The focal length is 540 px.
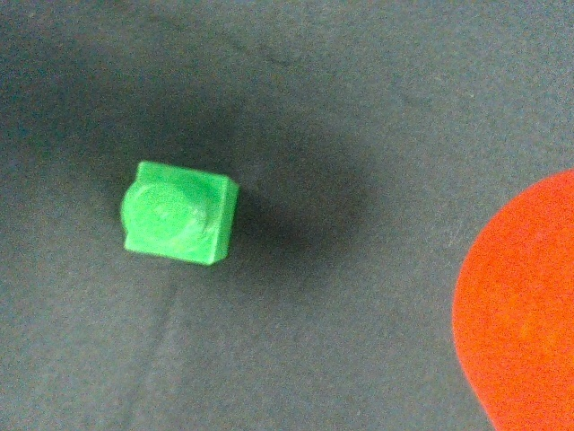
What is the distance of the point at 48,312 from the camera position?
22.6cm

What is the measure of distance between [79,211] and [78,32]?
7.3cm

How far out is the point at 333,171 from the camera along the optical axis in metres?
0.223

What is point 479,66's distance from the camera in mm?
222

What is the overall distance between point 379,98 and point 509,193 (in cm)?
6.5

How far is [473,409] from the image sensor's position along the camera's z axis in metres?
0.222

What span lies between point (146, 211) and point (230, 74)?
0.270ft

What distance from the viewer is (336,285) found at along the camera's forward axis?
0.224 m

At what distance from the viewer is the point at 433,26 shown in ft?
0.728

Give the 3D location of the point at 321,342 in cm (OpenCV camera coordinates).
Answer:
(1.4, 5.2, 22.4)

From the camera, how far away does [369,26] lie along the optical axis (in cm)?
22.2

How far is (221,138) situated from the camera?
8.83 inches

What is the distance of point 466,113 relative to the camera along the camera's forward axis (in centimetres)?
22.2

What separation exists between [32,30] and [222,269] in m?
0.125

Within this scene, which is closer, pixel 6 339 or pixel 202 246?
pixel 202 246

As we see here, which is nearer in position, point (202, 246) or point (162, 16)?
point (202, 246)

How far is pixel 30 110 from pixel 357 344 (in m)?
0.165

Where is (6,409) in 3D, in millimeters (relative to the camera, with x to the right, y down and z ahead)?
(-116, 79, 226)

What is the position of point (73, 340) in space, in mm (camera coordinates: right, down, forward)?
(-88, 51, 226)

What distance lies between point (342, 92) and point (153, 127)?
79 millimetres

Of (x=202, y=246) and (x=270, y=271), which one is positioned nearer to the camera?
(x=202, y=246)
